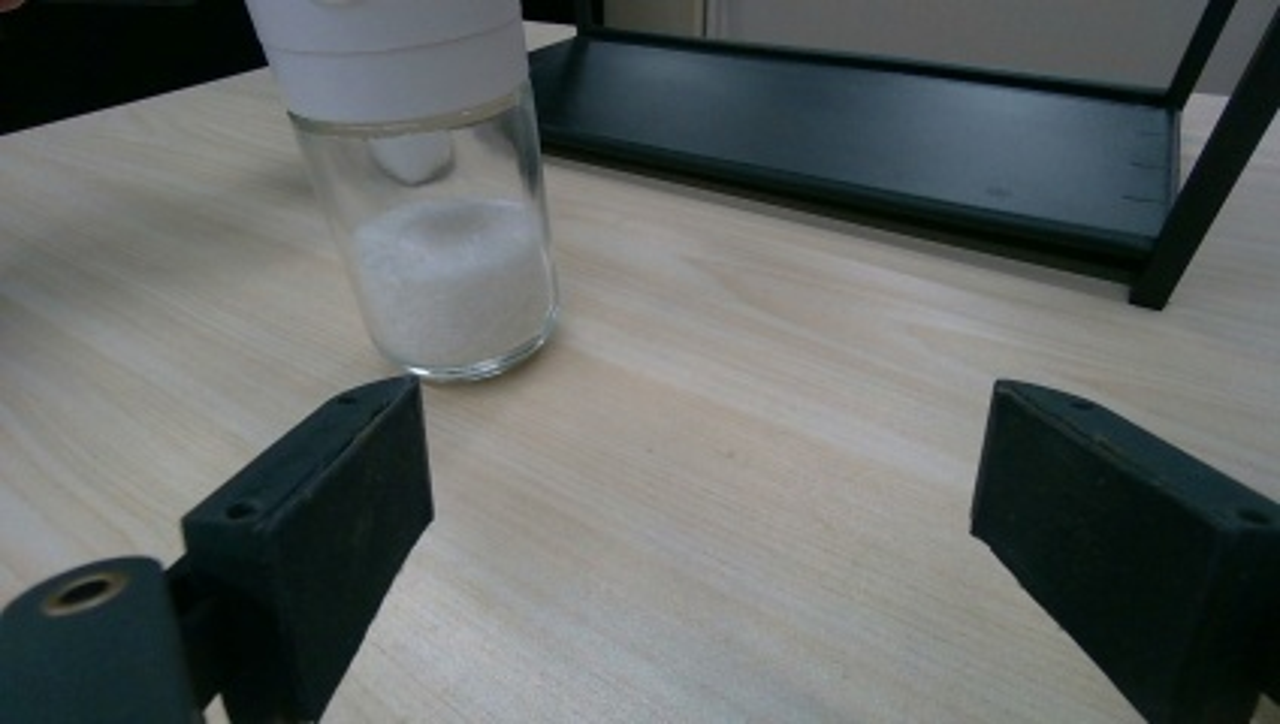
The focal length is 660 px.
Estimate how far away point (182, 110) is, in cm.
42.2
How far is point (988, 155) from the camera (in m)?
0.30
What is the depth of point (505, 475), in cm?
17.2
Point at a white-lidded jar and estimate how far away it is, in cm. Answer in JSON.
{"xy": [403, 70], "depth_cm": 13.6}
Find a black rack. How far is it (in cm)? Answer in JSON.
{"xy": [1015, 164], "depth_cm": 29.2}
